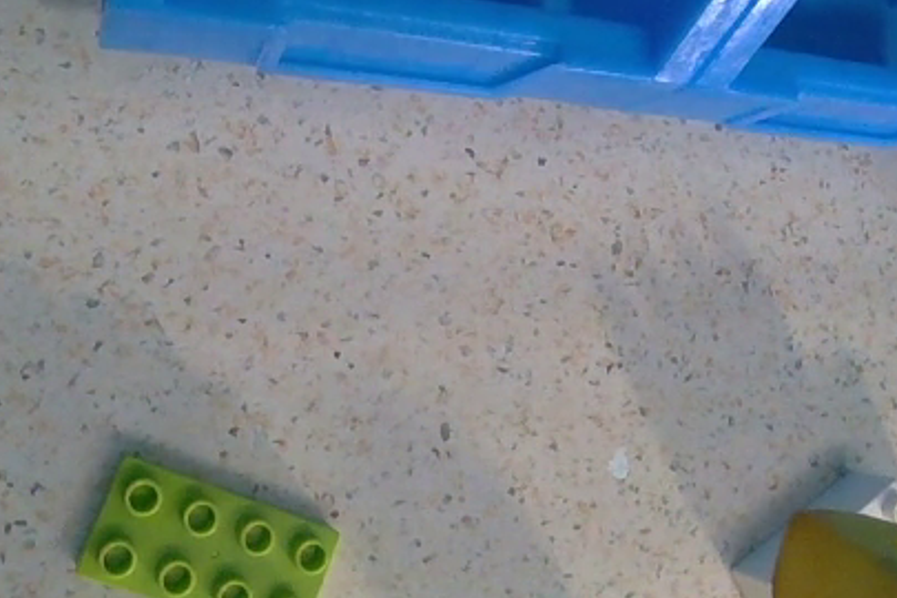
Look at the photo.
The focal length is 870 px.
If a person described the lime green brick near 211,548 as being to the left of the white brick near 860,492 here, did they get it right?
yes

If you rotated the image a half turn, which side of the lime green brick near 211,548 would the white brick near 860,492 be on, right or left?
left

